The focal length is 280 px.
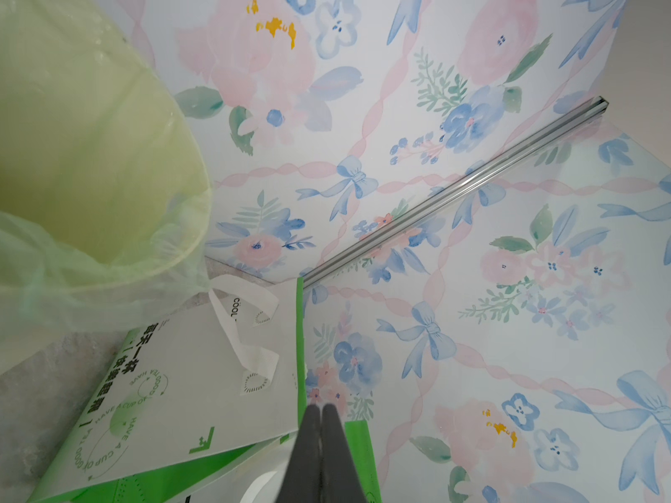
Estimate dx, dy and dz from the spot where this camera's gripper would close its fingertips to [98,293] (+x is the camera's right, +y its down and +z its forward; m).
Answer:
(-0.102, -0.034, 0.027)

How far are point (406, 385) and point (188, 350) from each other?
55.6cm

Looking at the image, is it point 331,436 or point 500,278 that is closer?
point 331,436

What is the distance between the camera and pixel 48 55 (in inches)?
8.94

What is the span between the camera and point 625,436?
52.0 cm

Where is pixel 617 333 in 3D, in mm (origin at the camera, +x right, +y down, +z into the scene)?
(541, 149, 567)

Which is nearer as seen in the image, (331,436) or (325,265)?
(331,436)

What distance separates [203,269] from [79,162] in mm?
209

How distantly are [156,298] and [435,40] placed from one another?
0.535 m

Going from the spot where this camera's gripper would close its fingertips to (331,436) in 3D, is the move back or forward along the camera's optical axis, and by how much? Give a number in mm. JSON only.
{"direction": "back", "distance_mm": 18}

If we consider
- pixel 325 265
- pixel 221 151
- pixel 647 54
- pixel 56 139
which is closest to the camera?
pixel 56 139

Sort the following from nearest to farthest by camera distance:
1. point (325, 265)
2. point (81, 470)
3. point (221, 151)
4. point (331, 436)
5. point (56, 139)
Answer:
1. point (331, 436)
2. point (81, 470)
3. point (56, 139)
4. point (221, 151)
5. point (325, 265)

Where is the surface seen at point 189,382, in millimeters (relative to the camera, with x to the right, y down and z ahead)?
(-155, 130, 288)

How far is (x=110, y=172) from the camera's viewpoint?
27.7cm

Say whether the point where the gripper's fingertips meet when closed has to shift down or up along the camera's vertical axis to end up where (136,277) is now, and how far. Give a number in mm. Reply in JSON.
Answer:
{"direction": "up", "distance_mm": 39}

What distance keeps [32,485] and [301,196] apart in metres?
0.552

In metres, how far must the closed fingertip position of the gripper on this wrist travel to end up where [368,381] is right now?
0.717

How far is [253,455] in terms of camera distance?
0.781ft

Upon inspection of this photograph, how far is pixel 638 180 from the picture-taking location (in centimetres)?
63.2

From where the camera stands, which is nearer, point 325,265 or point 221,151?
point 221,151

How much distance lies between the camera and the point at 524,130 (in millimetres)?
714

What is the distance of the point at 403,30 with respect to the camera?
440 millimetres

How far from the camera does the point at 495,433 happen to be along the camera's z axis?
60.0 cm

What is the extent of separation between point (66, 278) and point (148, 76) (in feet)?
0.726

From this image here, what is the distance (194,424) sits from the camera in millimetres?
250

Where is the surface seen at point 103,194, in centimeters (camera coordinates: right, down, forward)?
(-24.1, -5.5, 28.1)

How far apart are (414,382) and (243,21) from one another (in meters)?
0.741
